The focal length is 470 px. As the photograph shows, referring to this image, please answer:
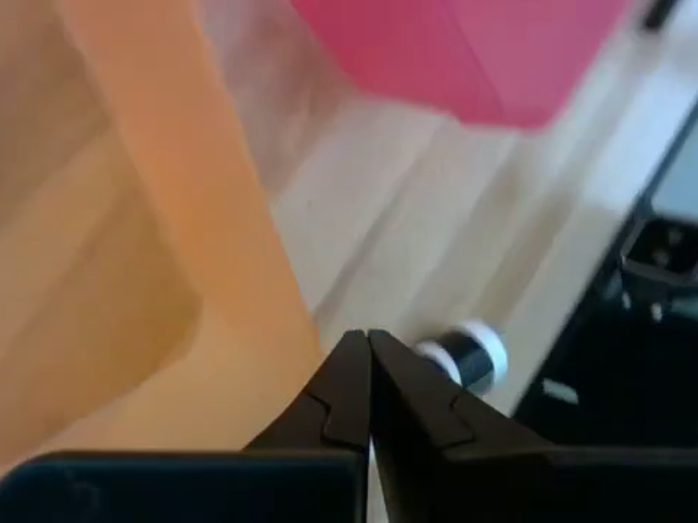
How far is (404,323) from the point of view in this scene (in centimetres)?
22.3

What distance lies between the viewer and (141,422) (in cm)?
15.5

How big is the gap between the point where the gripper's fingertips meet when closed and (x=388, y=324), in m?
0.11

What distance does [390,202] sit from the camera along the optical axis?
0.646ft

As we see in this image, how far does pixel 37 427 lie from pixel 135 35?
0.385 ft

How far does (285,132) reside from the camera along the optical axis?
15.9cm

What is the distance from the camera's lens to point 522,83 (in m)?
0.12

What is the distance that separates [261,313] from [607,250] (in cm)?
26.2

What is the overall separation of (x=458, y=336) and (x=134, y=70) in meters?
0.17

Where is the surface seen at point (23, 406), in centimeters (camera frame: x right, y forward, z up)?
(-9.5, 13.1, -4.2)

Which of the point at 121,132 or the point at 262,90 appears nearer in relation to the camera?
the point at 121,132

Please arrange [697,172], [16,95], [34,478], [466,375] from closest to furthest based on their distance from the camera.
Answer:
[34,478] → [16,95] → [466,375] → [697,172]

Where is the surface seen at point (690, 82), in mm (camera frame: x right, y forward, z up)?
(238, 341, 126)

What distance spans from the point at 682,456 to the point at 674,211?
414mm

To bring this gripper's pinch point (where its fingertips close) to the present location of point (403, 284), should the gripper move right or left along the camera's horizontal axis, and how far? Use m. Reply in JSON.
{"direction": "right", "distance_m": 0.020}

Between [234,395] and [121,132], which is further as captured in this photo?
[234,395]

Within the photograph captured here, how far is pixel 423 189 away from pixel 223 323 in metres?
0.10

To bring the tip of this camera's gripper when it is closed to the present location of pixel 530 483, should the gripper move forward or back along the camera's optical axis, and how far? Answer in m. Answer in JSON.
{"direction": "back", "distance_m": 0.071}

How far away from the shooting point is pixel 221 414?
0.17 meters

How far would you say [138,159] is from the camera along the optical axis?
5.24 inches

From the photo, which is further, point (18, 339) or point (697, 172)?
point (697, 172)

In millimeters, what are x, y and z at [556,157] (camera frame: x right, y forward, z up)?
(113, 263, 57)

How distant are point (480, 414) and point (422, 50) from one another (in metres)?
0.10

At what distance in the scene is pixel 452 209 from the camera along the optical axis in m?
0.22

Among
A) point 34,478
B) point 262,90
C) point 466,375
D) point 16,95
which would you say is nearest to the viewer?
point 34,478

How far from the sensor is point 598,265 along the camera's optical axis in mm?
328

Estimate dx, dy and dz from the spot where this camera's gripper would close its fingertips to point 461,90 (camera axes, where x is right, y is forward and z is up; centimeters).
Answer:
(2.6, 1.9, 6.6)
